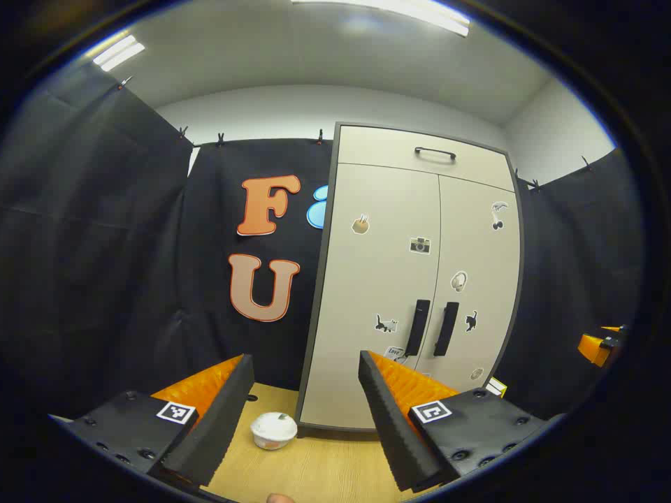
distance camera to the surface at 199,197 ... 40 in
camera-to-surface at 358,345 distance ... 19 in
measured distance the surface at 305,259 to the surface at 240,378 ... 34 in
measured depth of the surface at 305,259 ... 38 in
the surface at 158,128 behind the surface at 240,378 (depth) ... 21 in
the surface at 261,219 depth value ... 40 in
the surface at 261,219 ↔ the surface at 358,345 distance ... 31 in
